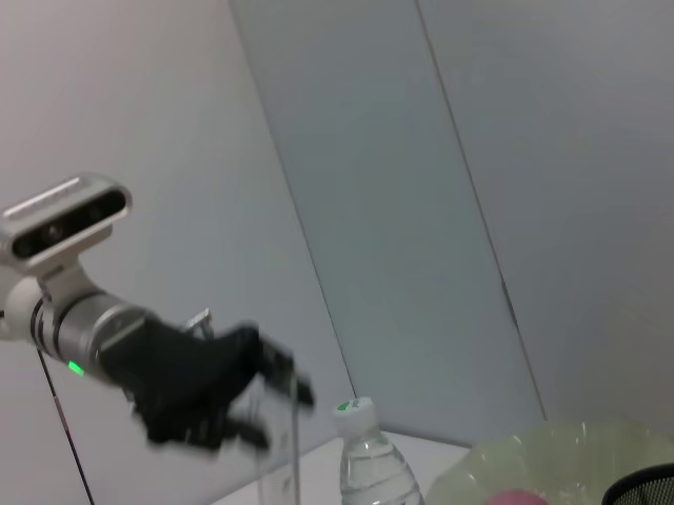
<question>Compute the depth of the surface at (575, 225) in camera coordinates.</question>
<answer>It's 57.3 centimeters away.</answer>
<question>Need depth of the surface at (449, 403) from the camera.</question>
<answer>Approximately 80.4 centimeters.</answer>
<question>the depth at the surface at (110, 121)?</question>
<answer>Depth: 86.0 centimeters.</answer>
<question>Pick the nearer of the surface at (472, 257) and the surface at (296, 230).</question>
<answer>The surface at (472, 257).</answer>
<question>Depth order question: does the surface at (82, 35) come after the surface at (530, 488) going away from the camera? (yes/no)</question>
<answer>Yes</answer>
